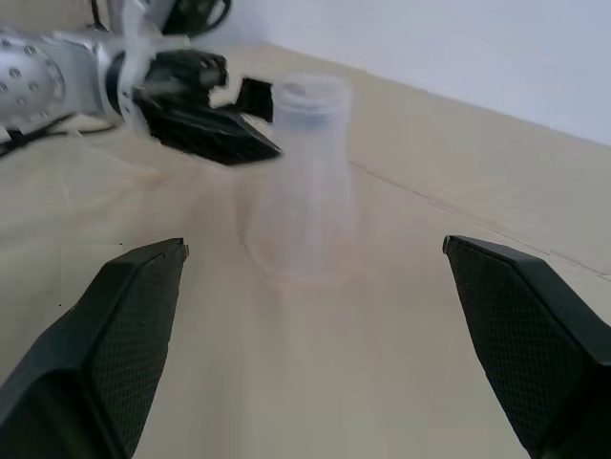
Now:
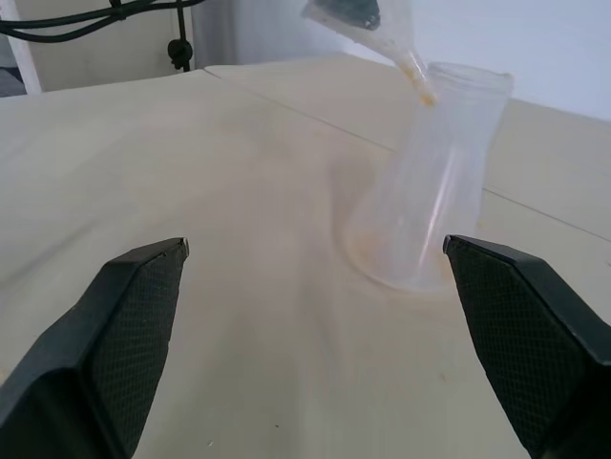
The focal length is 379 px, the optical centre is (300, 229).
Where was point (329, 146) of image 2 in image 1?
hidden
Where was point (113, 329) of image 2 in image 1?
on the gripper
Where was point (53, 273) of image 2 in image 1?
out of view
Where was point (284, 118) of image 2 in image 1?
hidden
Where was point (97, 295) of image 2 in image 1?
on the gripper
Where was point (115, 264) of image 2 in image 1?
on the gripper
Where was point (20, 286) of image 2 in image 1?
out of view
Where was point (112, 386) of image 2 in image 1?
on the gripper
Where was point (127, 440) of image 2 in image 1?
on the gripper
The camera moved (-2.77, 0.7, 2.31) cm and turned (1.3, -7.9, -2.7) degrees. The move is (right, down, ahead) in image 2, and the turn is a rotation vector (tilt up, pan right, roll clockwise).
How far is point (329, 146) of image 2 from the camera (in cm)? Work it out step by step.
Same point in image 1: hidden, so can't triangulate
Depth: about 41.1 cm
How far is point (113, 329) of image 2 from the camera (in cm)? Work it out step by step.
Same point in image 1: it moves with the camera, so can't triangulate
Depth: about 6.1 cm
